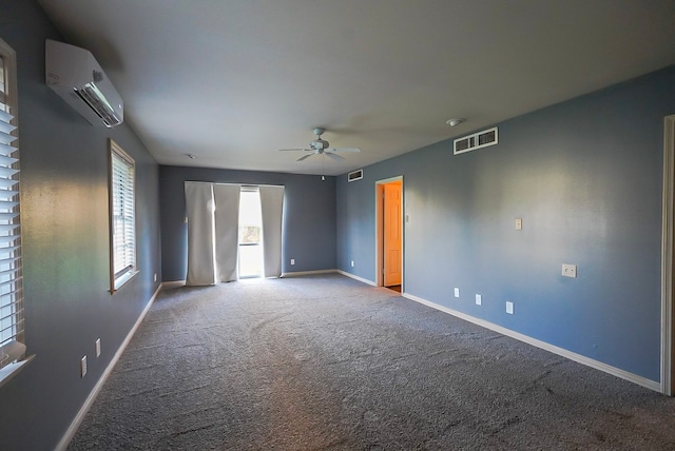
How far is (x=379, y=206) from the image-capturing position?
19.4 feet

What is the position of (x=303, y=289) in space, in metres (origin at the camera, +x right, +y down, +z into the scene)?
(-0.65, 1.21, 5.75)

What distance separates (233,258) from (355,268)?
2657 mm

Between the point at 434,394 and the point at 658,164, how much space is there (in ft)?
7.96

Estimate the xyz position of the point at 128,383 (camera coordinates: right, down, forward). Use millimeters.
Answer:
(-1684, 1268, 2438)

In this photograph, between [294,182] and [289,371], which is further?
[294,182]

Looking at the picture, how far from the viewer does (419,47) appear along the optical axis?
1946mm

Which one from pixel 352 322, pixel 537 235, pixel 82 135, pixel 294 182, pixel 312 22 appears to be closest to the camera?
pixel 312 22

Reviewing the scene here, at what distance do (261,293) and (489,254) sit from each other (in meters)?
3.78

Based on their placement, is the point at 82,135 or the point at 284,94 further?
the point at 284,94

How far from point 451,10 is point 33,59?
7.06 feet

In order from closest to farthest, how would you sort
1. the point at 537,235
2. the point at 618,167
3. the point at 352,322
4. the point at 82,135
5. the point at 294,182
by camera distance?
the point at 82,135 < the point at 618,167 < the point at 537,235 < the point at 352,322 < the point at 294,182

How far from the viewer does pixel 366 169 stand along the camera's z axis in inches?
245

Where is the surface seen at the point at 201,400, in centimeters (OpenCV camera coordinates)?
(-98, 127, 220)

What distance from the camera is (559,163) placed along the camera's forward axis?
2.93 meters

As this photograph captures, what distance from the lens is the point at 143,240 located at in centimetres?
426

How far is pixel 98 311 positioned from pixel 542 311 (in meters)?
4.04

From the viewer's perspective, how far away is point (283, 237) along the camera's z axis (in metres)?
7.11

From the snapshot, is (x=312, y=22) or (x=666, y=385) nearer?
(x=312, y=22)

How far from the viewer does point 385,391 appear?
2.32m

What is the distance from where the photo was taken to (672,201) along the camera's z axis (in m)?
2.22

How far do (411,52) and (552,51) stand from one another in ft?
3.04

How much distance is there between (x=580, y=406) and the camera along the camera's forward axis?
2.14 meters
